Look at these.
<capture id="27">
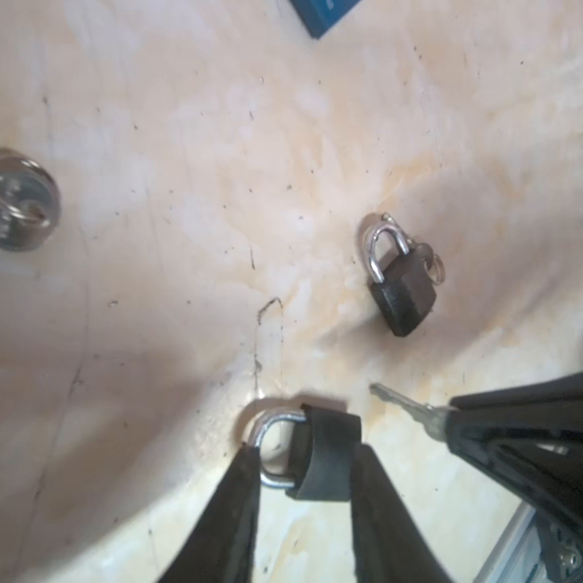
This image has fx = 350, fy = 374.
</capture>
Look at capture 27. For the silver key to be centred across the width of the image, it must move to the left.
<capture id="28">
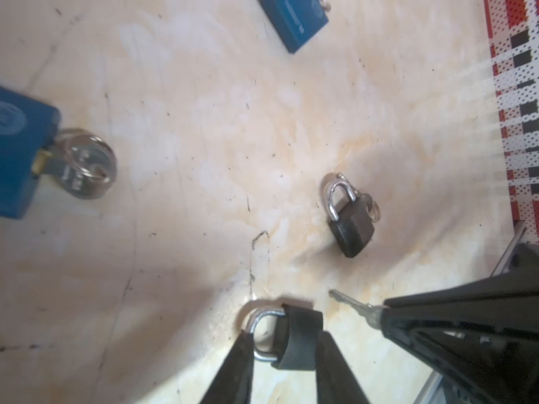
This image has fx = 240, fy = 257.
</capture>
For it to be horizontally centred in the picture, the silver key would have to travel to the left.
